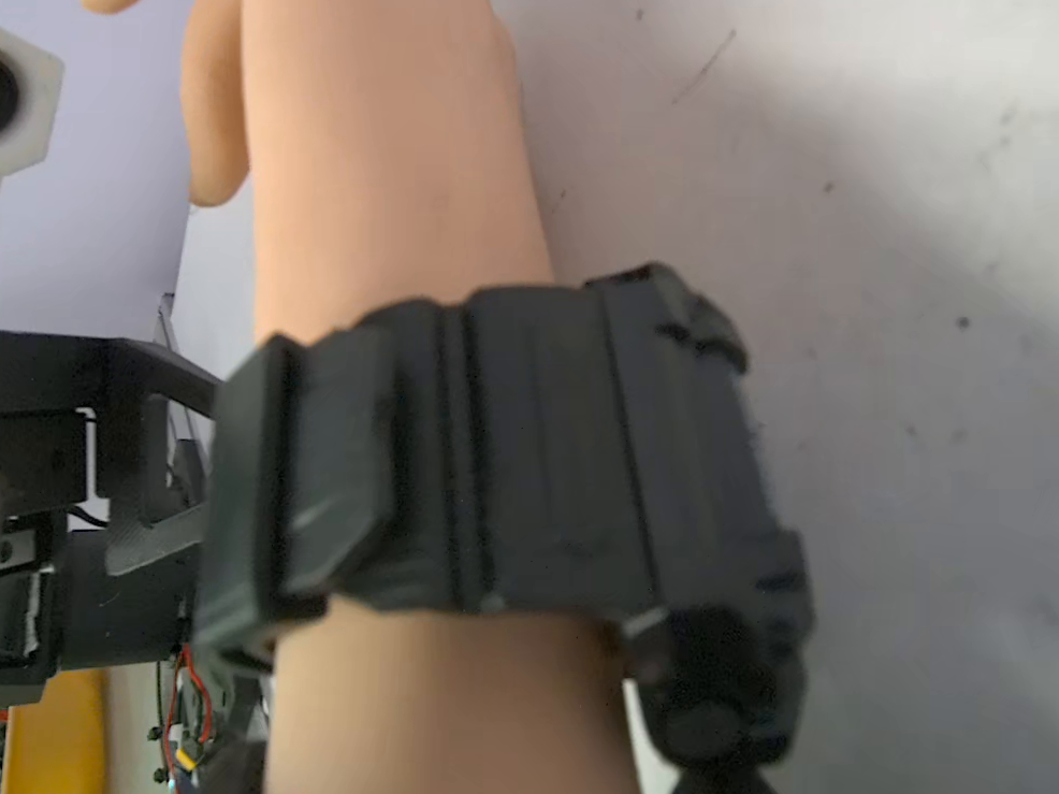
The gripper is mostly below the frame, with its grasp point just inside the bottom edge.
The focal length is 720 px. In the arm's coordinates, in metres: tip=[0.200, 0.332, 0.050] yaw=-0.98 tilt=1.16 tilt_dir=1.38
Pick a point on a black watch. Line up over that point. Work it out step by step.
Black watch: pixel (501, 455)
Where the gripper would land: (692, 737)
Offset right in the image ~ 0.032 m (measured parallel to the ground, though from here the point appears left of the landing spot)
Offset up in the image ~ 0.035 m
Image right, in the arm's axes = (cos(yaw), sin(yaw)) = (cos(-0.98), sin(-0.98)) = (0.557, -0.830)
Image up, in the arm's axes = (-sin(yaw), cos(yaw)) = (0.830, 0.557)
Move = offset right * image right + offset up * image up = 0.032 * (0.557, -0.830) + 0.035 * (0.830, 0.557) = (0.047, -0.007) m
Target = tip + move = (0.200, 0.332) + (0.047, -0.007) = (0.247, 0.325) m
Length of the move = sqrt(0.047**2 + (-0.007)**2) = 0.048 m
Lined up already (within 0.02 m)? 0.048 >= 0.02, so no
